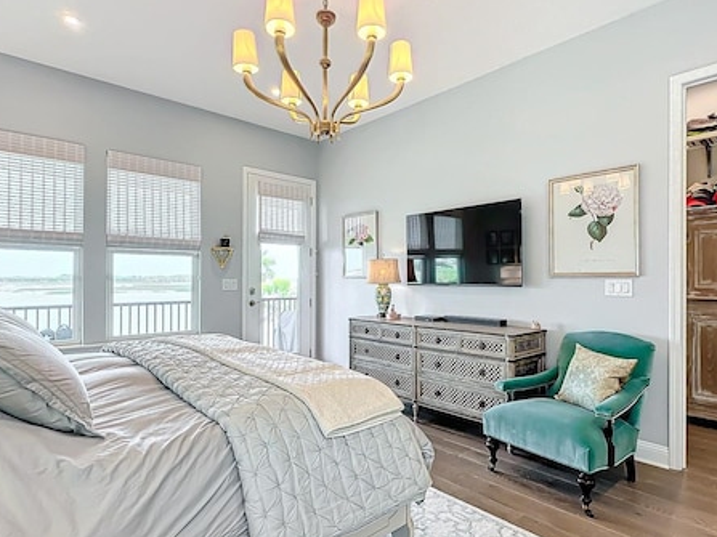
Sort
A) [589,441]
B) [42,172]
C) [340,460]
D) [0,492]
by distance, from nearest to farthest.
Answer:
1. [0,492]
2. [340,460]
3. [589,441]
4. [42,172]

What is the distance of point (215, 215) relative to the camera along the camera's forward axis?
4.57m

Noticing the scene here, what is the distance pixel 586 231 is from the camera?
3.12m

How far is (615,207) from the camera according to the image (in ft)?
9.78

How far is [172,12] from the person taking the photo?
287 centimetres

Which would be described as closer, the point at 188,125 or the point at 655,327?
the point at 655,327

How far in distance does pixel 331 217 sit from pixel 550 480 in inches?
143

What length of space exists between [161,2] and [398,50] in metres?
1.64

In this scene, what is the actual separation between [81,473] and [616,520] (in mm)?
2382

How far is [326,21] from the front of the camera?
88.3 inches

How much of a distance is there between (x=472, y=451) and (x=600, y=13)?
10.1 ft

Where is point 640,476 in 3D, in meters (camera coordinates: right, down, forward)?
(1.72, 1.27, 2.62)

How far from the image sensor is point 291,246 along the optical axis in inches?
207

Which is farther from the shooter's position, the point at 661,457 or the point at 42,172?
the point at 42,172

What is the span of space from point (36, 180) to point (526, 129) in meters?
3.98

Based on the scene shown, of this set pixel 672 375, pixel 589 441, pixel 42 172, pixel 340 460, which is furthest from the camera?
pixel 42 172

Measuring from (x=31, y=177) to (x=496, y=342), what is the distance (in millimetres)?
3861

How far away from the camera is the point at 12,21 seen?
297cm

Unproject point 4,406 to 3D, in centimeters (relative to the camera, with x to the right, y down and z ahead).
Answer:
(-97, 38, 120)

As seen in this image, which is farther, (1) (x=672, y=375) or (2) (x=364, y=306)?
(2) (x=364, y=306)

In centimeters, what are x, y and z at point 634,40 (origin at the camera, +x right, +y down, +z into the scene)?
(184, -152, 292)

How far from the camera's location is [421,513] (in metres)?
2.24

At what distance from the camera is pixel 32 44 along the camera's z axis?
128 inches
